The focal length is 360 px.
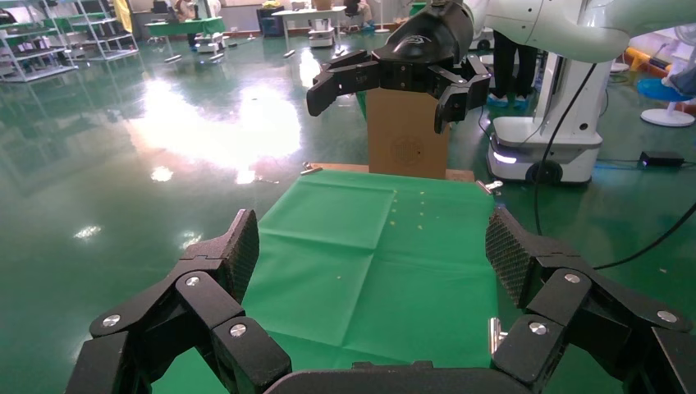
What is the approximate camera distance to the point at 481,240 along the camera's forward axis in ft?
1.894
